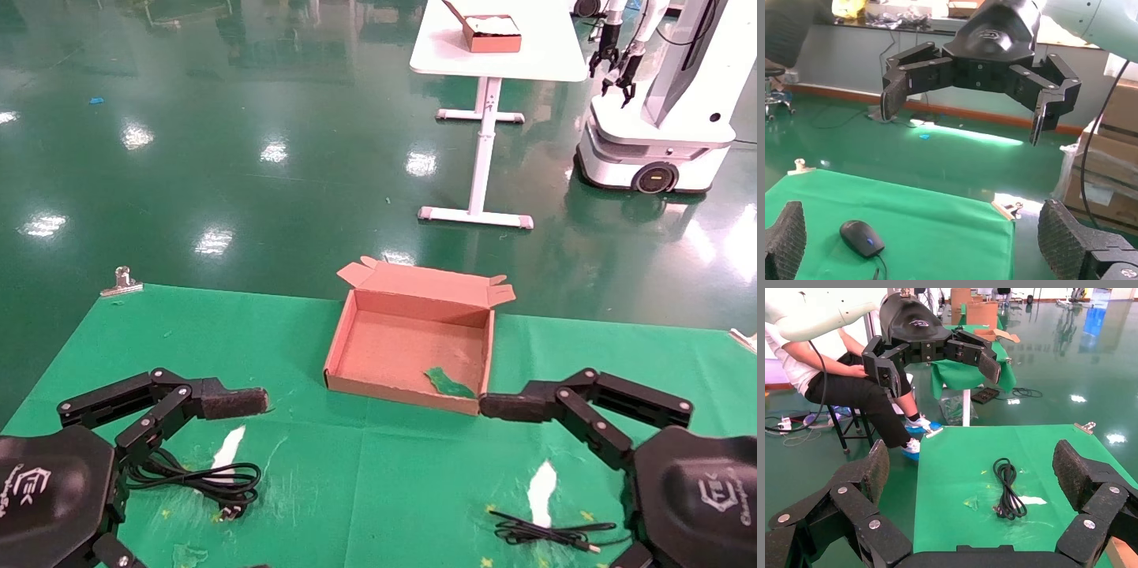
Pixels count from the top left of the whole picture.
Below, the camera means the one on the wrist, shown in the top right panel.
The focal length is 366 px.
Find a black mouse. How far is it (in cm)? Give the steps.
Pixel: (863, 236)
Edges: (851, 248), (872, 228)
Span in pixels = √((872 − 851)² + (248 − 228)²) = 29 px
Real span ≈ 5.8 cm
Depth = focal length × real span ÷ span in pixels = 366 × 5.8 ÷ 29 = 73.2 cm
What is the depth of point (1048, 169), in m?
2.484
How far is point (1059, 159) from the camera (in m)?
2.595
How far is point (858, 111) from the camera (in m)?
3.297
